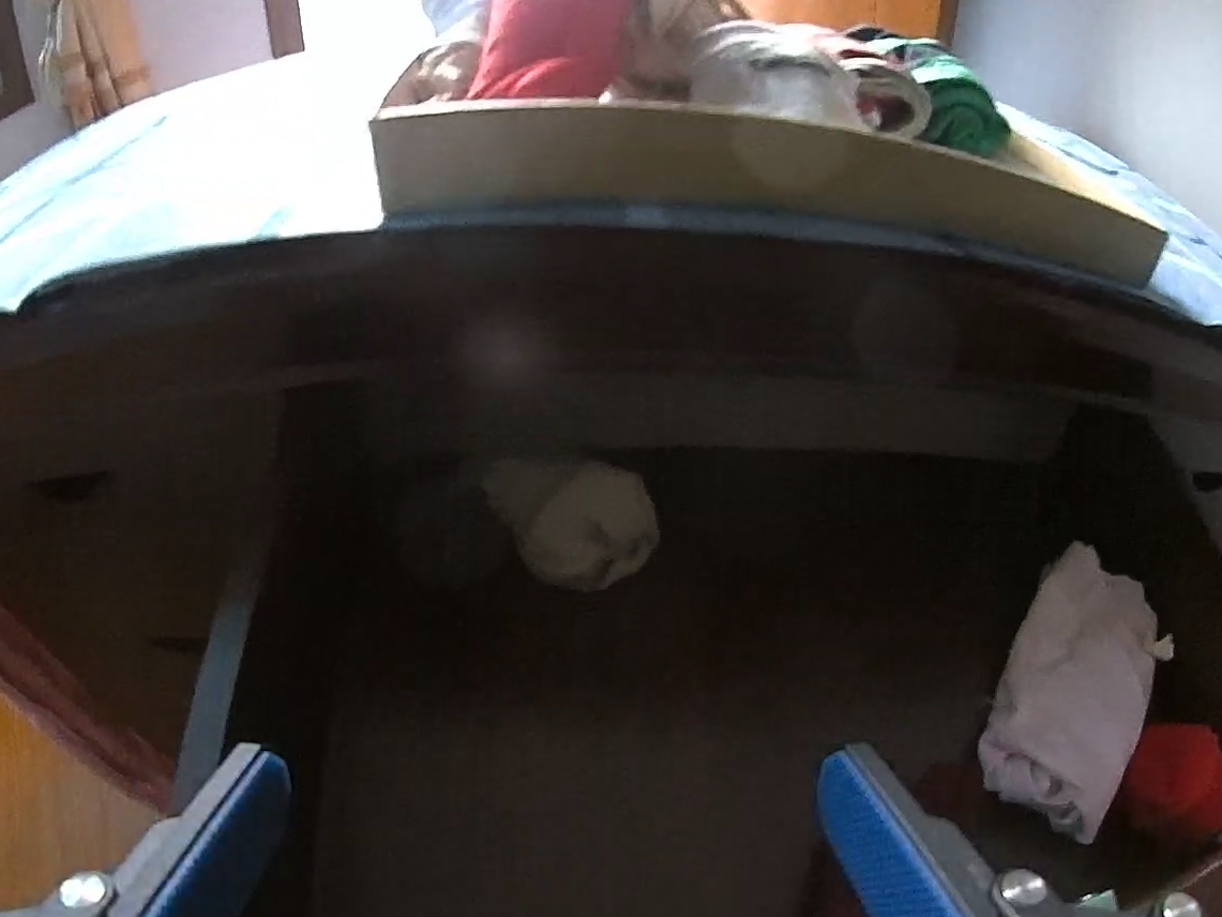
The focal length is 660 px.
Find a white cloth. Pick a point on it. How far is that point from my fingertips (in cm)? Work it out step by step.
Where the fingertips would meet: pixel (556, 731), depth ≈ 13.1 cm
White cloth: pixel (584, 523), depth ≈ 33.3 cm
Ahead = object depth - fingertip depth = 33.3 - 13.1 = 20.2 cm
Right of the fingertips ≈ 1.4 cm
Down from the fingertips ≈ -5.3 cm
Total distance = sqrt(ahead^2 + right^2 + down^2) = sqrt(20.2^2 + 1.4^2 + (-5.3)^2) = 20.9 cm
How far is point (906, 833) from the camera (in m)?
0.082
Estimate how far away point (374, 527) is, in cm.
36.2
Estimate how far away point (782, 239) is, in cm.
15.5
